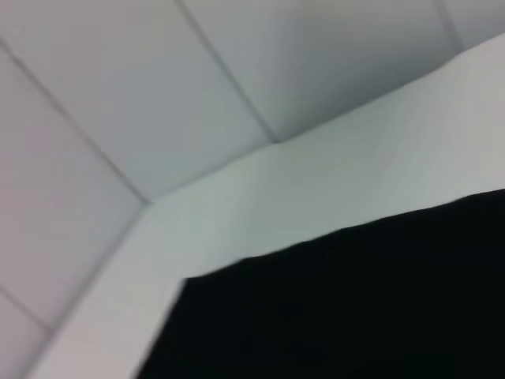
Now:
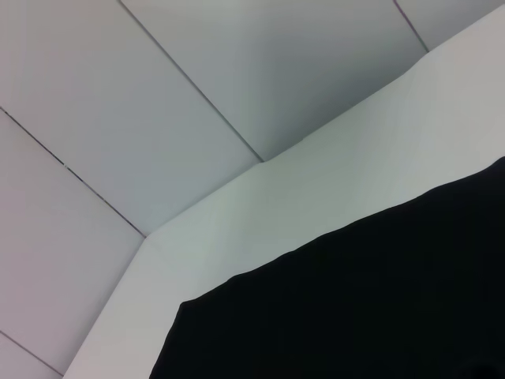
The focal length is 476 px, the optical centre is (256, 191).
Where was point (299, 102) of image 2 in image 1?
[323, 86]
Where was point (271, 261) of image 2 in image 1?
[282, 248]
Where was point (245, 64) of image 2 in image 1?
[272, 40]
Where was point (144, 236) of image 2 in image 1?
[145, 202]
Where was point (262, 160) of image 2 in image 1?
[277, 141]
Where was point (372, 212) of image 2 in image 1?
[395, 212]
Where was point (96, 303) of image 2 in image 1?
[92, 266]
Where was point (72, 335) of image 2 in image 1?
[66, 295]
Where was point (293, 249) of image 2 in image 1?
[309, 240]
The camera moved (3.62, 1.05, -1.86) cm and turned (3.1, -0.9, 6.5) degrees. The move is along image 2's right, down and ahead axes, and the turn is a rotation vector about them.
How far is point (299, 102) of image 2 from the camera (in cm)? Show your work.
In image 1: (323, 86)
Lens distortion: small
Without the rotation = (323, 86) rotated by (-3.1, 0.9, -6.5) degrees = (319, 105)
Disparity in x = 319 - 299 = 20 px
Pixels from centre = 319 - 256 = 63 px
Depth = (focal length · move right - pixels from centre · move ahead) / disparity = (476 · 3.62 - 63 · (-1.86)) / 20 = (1723.12 - (-117.18)) / 20 = 1840.3 / 20 = 92.0 cm
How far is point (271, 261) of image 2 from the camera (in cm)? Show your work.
In image 1: (282, 248)
Lens distortion: small
Without the rotation = (282, 248) rotated by (-3.1, 0.9, -6.5) degrees = (298, 271)
Disparity in x = 298 - 271 = 27 px
Pixels from centre = 298 - 256 = 42 px
Depth = (focal length · move right - pixels from centre · move ahead) / disparity = (476 · 3.62 - 42 · (-1.86)) / 27 = (1723.12 - (-78.12)) / 27 = 1801.24 / 27 = 66.7 cm
